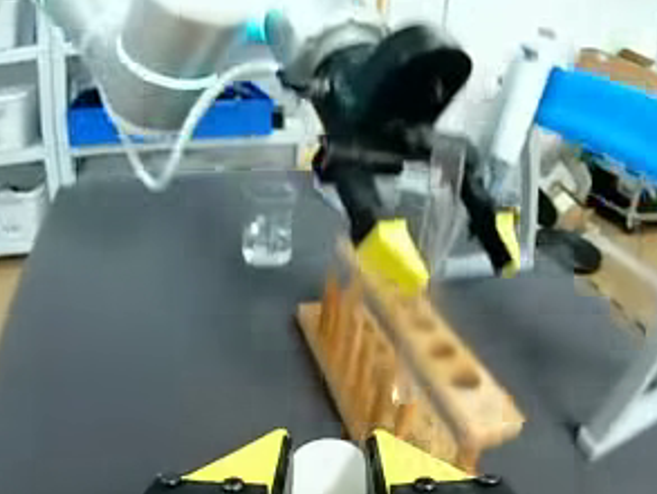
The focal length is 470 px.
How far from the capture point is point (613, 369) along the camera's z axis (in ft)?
1.363

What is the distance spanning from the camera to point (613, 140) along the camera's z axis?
0.347 meters

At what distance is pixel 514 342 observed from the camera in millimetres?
453

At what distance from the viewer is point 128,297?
0.467 meters

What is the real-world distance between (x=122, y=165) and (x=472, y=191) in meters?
2.105

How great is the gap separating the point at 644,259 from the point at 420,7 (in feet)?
6.778

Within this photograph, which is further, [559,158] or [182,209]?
[559,158]

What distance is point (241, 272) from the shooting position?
532mm

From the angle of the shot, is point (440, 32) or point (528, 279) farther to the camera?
point (528, 279)

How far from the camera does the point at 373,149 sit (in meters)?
0.310

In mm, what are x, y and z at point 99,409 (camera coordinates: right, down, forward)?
(-181, 127, 327)

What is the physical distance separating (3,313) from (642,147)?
2006mm

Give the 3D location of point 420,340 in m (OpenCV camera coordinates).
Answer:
(0.062, 0.062, 0.309)

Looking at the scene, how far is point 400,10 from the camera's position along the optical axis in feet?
8.005

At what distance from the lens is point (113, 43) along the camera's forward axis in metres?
0.363

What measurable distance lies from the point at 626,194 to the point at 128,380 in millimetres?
3432

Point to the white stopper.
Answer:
(330, 488)

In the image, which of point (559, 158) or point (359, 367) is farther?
point (559, 158)
